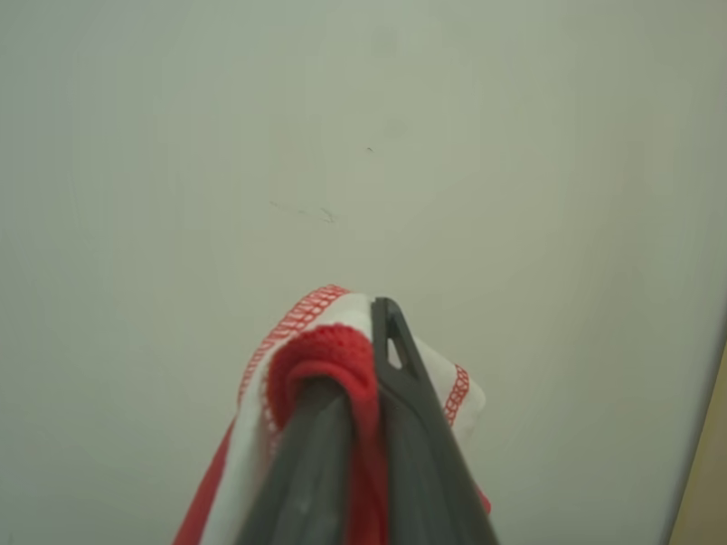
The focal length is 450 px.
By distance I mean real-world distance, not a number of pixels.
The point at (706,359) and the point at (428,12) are 0.819m apart.
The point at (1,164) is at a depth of 0.444m.
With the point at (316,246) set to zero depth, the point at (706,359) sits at 0.255m.
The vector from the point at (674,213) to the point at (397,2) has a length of 0.576m.
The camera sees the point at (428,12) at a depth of 0.550m.
